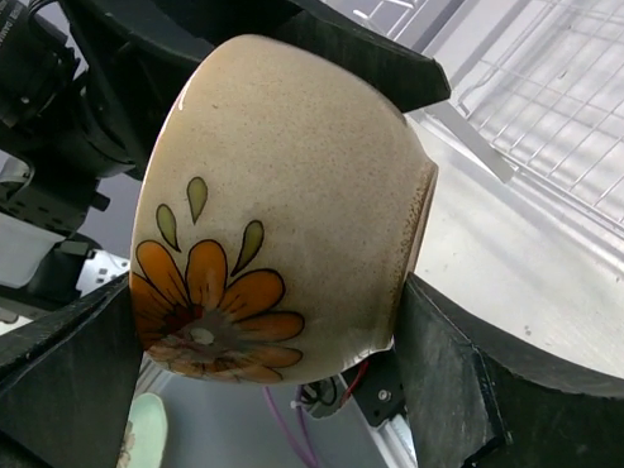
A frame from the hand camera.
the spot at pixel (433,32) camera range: 730 mm
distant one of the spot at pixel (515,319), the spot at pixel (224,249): The spot at pixel (515,319)
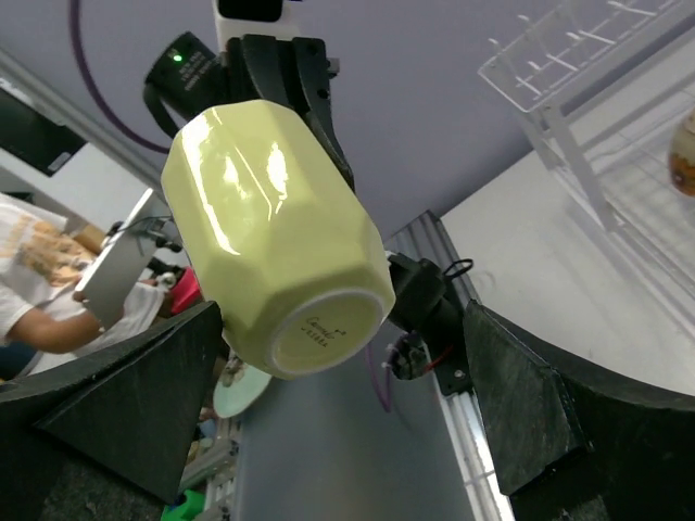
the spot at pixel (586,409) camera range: 69 mm
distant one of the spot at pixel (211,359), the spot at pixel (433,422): The spot at pixel (433,422)
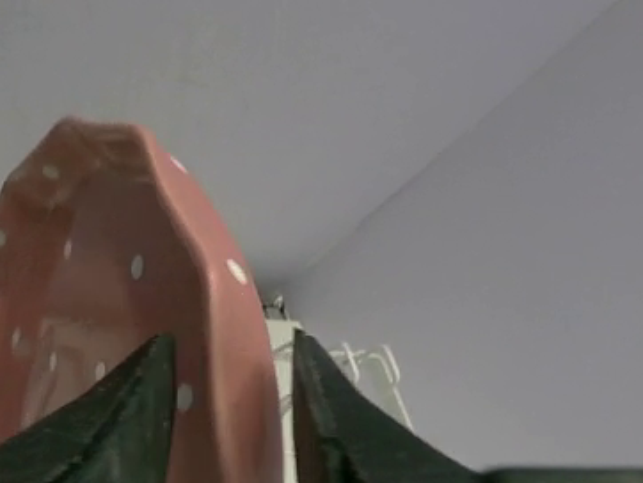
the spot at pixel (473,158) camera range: 665 mm
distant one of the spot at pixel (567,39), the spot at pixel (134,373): The spot at pixel (567,39)
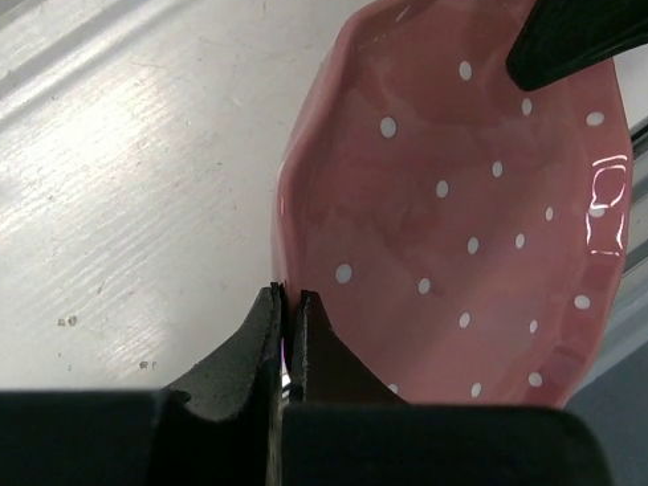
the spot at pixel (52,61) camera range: 219 mm
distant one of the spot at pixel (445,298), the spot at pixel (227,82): The spot at pixel (227,82)
